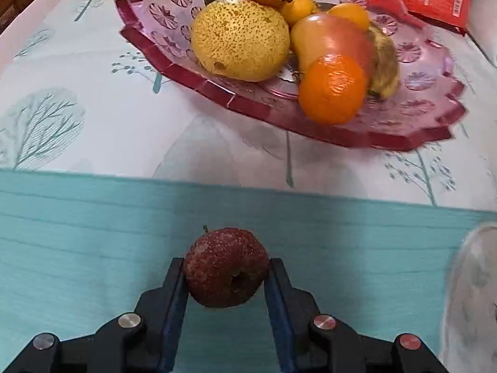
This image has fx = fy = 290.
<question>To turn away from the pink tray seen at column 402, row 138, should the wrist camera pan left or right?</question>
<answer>left</answer>
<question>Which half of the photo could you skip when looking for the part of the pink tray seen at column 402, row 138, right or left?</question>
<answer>left</answer>
